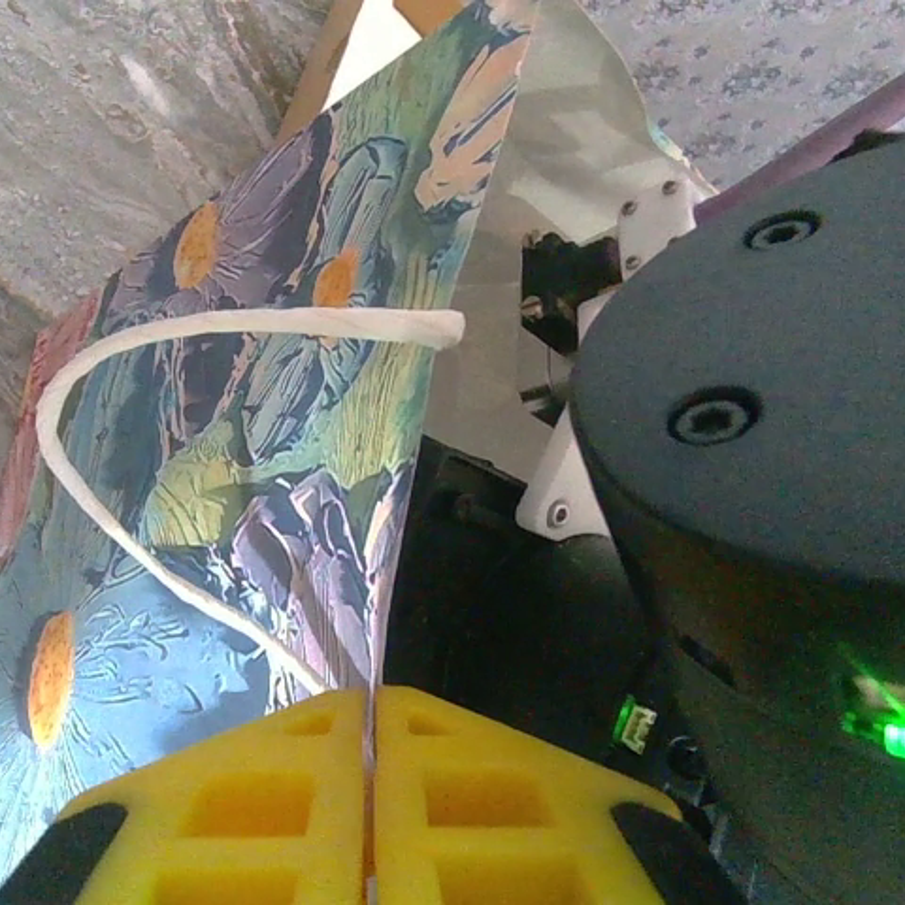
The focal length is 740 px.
[request] Give me the fingertip distance to the bag at pixel (213,508). A rough figure will do.
[reply] 6 cm.
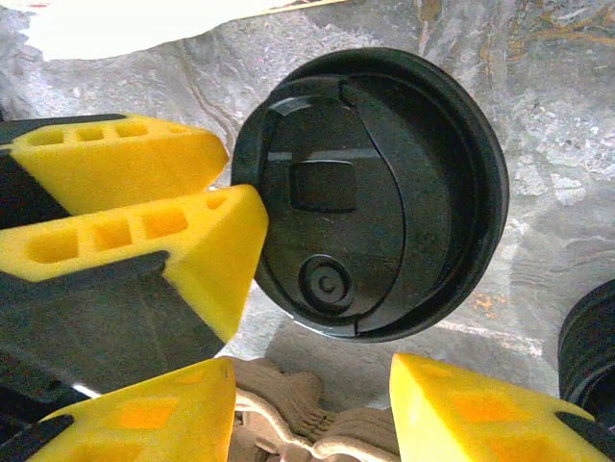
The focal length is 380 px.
[request] Give me the fingertip distance to the lid at pixel (375,192). A rough figure will do.
[reply] 5 cm.
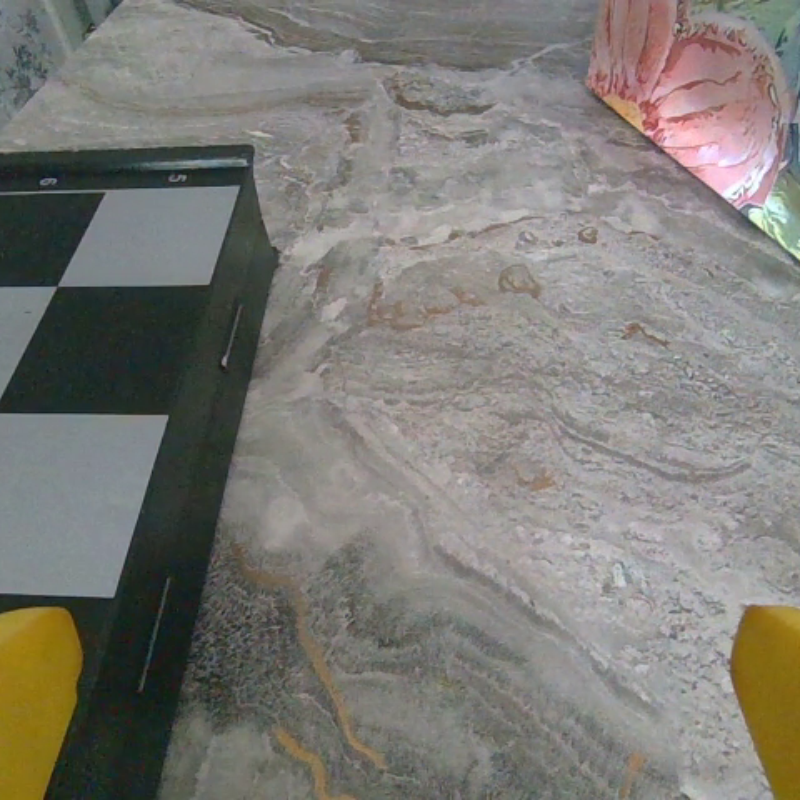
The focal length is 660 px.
[request] Give me the fingertip distance to the chessboard at pixel (19,367). A rough figure will do.
[reply] 11 cm.
